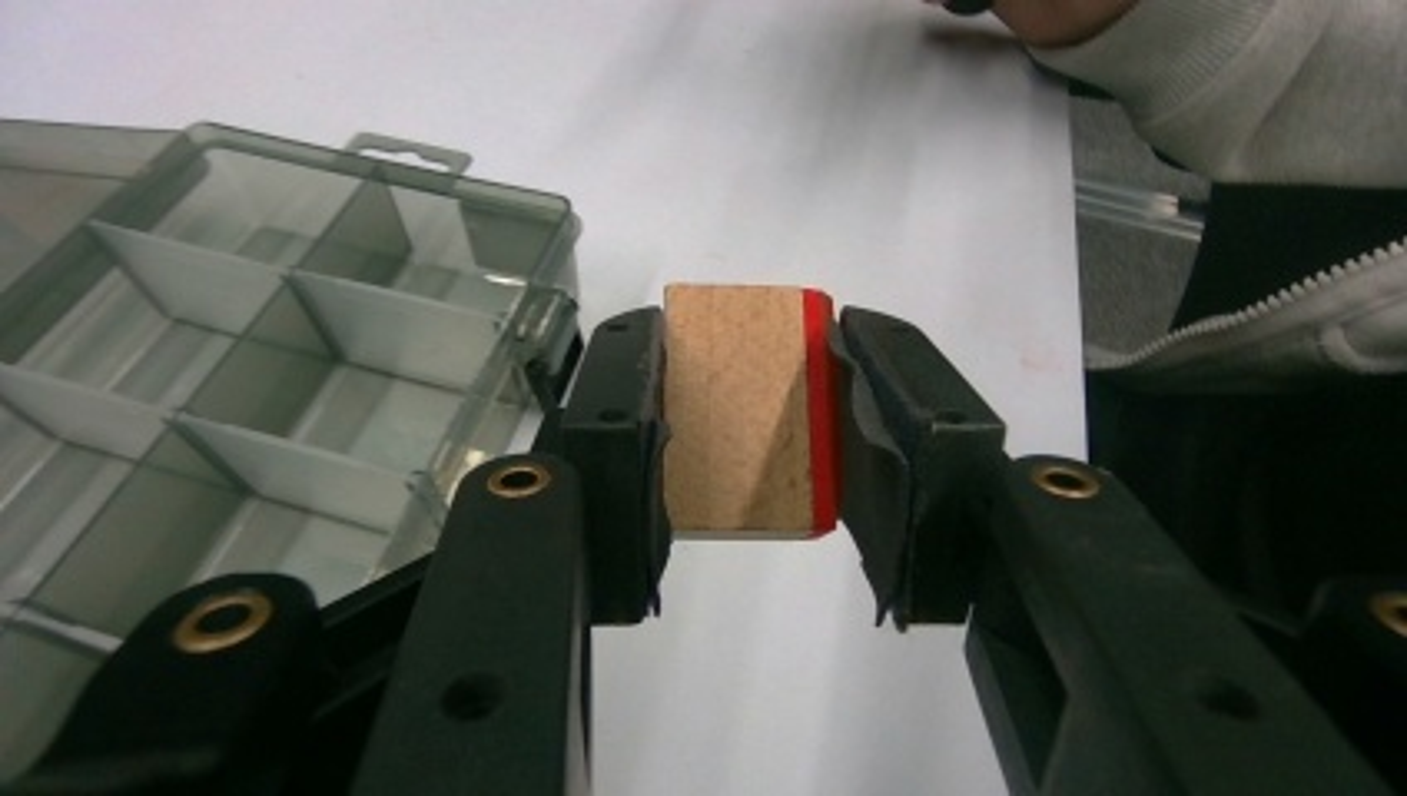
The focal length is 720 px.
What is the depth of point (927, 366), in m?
0.085
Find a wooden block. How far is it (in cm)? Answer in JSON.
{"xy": [748, 406], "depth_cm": 9.3}
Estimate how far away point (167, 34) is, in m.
0.328
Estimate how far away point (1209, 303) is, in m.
0.319
